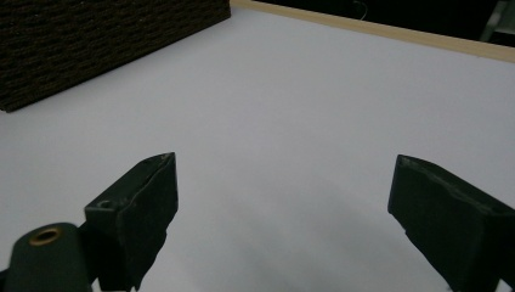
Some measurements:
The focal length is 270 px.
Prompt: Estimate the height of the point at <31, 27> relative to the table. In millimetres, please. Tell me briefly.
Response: It's 85 mm up.

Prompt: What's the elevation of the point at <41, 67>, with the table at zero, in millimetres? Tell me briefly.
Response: It's 42 mm up.

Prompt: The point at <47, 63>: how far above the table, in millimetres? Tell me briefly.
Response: It's 44 mm up.

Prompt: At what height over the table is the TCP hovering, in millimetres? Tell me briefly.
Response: The tips are 90 mm up.

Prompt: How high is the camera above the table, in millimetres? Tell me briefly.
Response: The camera is at 175 mm.

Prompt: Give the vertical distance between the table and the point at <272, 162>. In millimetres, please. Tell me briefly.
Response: Its height is 0 mm.

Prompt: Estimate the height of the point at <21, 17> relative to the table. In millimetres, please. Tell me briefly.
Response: It's 97 mm up.

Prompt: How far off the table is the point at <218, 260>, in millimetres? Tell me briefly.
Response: It's 0 mm up.

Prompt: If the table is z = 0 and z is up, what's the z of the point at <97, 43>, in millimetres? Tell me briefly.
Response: Its height is 45 mm.

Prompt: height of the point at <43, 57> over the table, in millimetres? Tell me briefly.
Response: It's 52 mm up.

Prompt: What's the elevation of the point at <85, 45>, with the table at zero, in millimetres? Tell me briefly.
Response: Its height is 48 mm.

